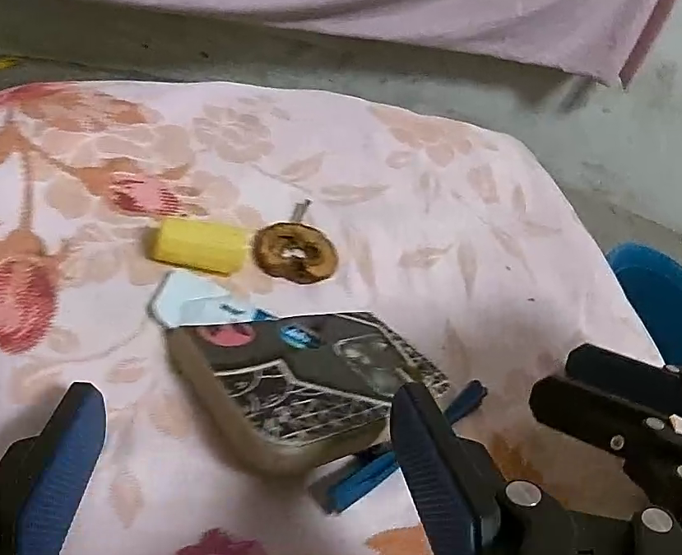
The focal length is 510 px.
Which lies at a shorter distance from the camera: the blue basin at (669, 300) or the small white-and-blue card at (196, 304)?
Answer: the small white-and-blue card
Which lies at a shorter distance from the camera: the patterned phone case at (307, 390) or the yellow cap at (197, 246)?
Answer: the patterned phone case
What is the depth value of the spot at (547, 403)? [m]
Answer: roughly 0.159 m
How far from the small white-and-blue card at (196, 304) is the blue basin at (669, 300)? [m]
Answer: roughly 0.481 m
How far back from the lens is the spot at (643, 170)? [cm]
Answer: roughly 149.4 cm
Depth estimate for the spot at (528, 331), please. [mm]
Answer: roughly 207 mm
